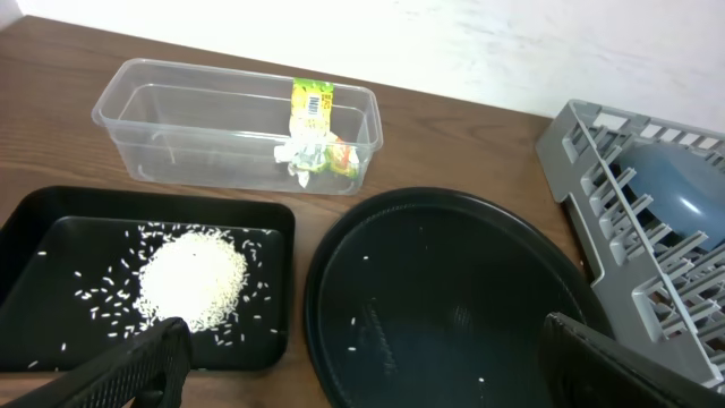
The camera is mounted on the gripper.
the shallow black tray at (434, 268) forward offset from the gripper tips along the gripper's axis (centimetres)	30.5
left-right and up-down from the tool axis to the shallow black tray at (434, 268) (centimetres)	right: 8.6, then down: 19.9
